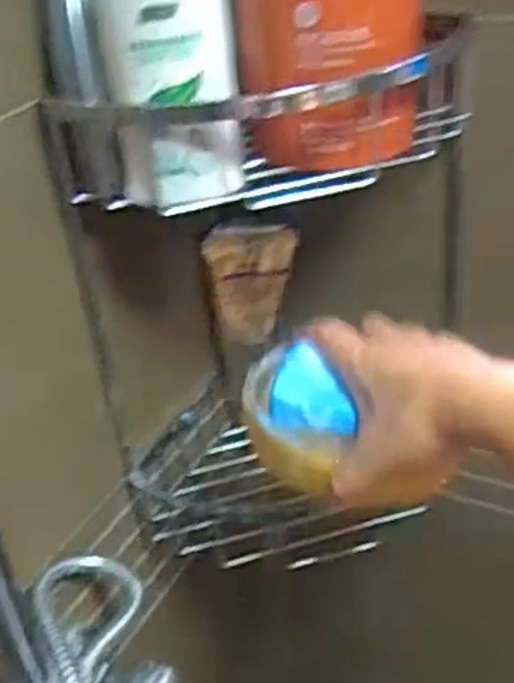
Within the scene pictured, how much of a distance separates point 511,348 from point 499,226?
97 mm

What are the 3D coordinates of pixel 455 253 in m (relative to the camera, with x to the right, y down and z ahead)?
(0.146, -0.065, 0.632)

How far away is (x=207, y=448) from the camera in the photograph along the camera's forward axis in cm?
76.3

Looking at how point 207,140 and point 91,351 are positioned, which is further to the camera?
point 91,351

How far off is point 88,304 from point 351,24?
249mm

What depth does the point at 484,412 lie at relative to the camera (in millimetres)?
387

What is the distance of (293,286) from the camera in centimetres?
70.8

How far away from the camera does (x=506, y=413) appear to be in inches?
14.80

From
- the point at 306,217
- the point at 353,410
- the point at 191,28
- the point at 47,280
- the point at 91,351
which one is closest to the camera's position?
the point at 191,28

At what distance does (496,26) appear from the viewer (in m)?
0.538

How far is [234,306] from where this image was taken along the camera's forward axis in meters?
0.706

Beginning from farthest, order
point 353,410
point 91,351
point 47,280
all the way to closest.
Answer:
point 91,351 > point 47,280 > point 353,410

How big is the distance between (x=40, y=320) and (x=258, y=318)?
221 millimetres

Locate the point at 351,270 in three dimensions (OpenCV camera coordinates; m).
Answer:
(0.077, -0.057, 0.689)

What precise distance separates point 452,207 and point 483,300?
0.077 m

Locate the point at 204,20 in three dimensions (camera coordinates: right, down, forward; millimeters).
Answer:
(-27, -167, 439)

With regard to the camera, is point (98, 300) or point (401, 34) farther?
point (98, 300)

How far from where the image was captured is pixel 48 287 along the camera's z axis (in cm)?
53.8

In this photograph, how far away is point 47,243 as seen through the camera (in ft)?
1.718

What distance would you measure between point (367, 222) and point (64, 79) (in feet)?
0.920

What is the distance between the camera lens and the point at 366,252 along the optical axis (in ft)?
2.230

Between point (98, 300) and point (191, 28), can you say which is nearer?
point (191, 28)

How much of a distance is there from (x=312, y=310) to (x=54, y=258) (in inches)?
9.88
